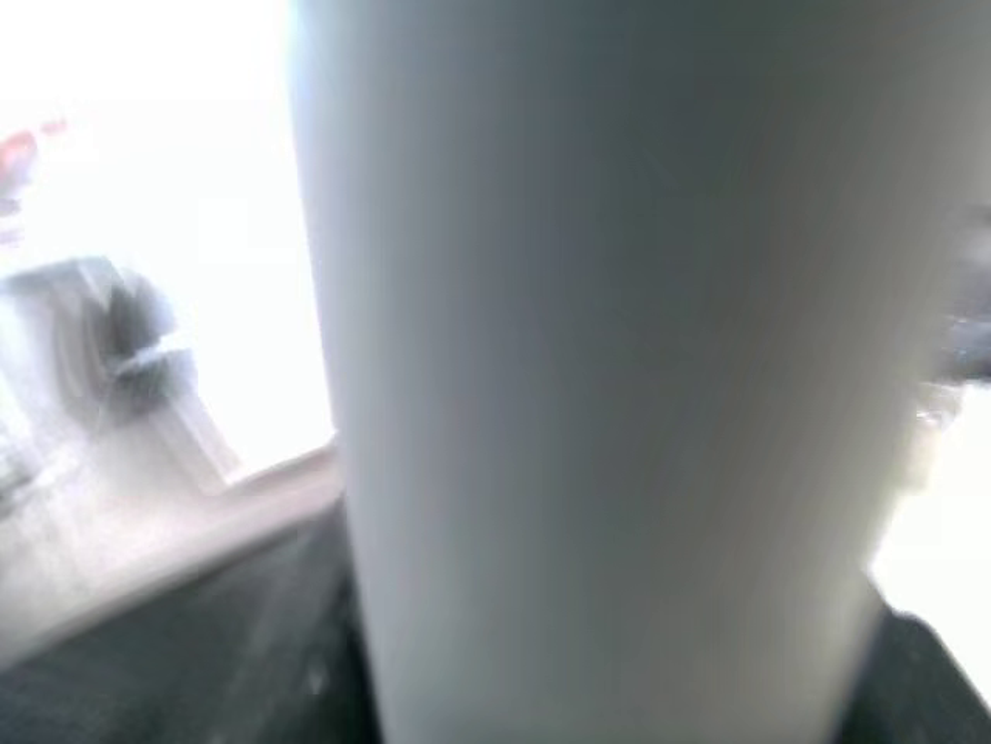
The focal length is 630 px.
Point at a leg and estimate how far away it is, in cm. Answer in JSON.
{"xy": [618, 372], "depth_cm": 4.6}
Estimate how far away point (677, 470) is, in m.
0.049
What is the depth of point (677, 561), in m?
0.053
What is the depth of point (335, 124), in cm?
4.4
